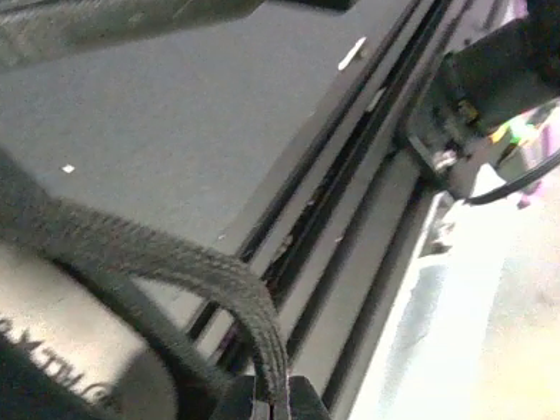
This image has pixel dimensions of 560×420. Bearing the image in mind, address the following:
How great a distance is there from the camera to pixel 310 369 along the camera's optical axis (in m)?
0.250

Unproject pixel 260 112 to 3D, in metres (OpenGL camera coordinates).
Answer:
(-0.010, 0.050, -0.289)

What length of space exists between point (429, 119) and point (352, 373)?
0.621ft

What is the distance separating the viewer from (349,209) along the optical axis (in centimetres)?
30.8

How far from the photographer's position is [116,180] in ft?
0.722

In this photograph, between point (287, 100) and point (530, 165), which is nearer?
point (287, 100)

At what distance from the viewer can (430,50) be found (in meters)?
0.429

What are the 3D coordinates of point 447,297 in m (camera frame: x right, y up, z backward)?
(0.101, -0.053, -0.340)

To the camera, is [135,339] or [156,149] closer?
[135,339]

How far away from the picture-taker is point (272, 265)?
266mm

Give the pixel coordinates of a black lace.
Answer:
(93,237)

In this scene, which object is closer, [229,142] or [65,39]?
[65,39]

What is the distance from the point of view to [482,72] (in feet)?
1.271

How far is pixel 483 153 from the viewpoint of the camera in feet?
1.374

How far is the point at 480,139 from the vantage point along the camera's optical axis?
41.8 centimetres

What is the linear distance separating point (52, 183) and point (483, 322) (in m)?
0.275

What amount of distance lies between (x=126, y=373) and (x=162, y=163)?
3.76 inches

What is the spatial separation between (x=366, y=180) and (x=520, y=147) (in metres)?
0.207
